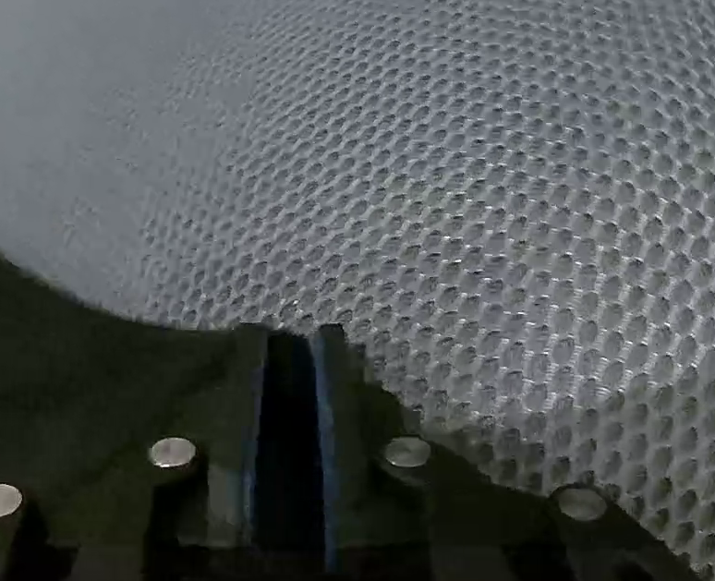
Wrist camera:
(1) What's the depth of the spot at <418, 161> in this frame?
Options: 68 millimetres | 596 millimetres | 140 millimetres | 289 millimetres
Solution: 140 millimetres
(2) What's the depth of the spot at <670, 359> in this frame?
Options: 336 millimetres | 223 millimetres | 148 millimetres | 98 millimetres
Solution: 98 millimetres
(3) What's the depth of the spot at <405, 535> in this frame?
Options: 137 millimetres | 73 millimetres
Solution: 73 millimetres
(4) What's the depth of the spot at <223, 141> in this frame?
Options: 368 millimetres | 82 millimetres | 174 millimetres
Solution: 174 millimetres
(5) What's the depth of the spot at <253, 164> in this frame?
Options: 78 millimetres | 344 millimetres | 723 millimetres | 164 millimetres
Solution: 164 millimetres
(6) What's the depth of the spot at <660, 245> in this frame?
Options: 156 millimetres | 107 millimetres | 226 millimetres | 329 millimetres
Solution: 107 millimetres
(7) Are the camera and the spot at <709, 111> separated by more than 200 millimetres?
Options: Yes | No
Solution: No
